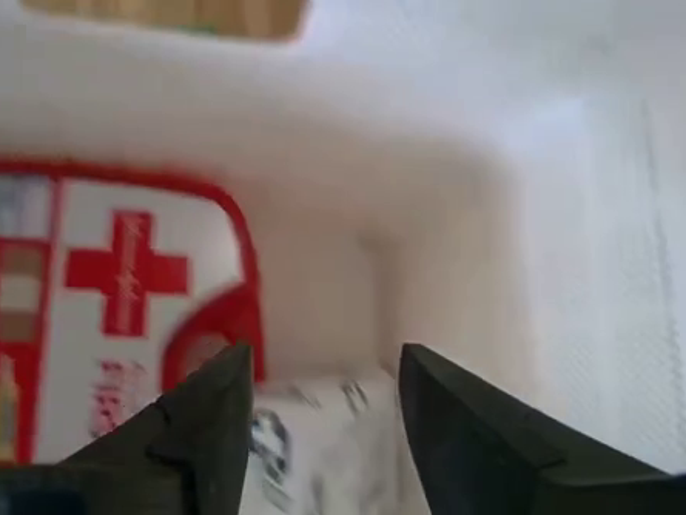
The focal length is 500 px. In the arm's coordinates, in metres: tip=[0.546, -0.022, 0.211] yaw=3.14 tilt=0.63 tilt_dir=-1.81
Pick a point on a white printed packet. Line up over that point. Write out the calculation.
White printed packet: at (309, 447)
Spot straight below the gripper: (277, 389)
Gap right in the image ≈ 0.013 m
Gap up in the image ≈ -0.022 m
Image right, in the arm's axes = (cos(yaw), sin(yaw)) = (cos(3.14), sin(3.14)) = (-1.000, 0.002)
Image up, in the arm's axes = (-sin(yaw), cos(yaw)) = (-0.002, -1.000)
Move = gap right × image right + gap up × image up = 0.013 × (-1.000, 0.002) + (-0.022) × (-0.002, -1.000) = (-0.013, 0.022) m
Target = tip + move = (0.546, -0.022) + (-0.013, 0.022) = (0.533, 0.000) m
Distance to move = √((-0.013)² + 0.022²) = 0.026 m
Lined up already (within 0.02 m)? 0.026 ≥ 0.02, so no
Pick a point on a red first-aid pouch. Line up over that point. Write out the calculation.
Red first-aid pouch: at (125, 315)
Spot straight below the gripper: (277, 389)
Gap right in the image ≈ -0.063 m
Gap up in the image ≈ 0.032 m
Image right, in the arm's axes = (cos(yaw), sin(yaw)) = (cos(3.14), sin(3.14)) = (-1.000, 0.002)
Image up, in the arm's axes = (-sin(yaw), cos(yaw)) = (-0.002, -1.000)
Move = gap right × image right + gap up × image up = -0.063 × (-1.000, 0.002) + 0.032 × (-0.002, -1.000) = (0.063, -0.032) m
Target = tip + move = (0.546, -0.022) + (0.063, -0.032) = (0.609, -0.054) m
Distance to move = √(0.063² + (-0.032)²) = 0.071 m
Lined up already (within 0.02 m)? 0.071 ≥ 0.02, so no
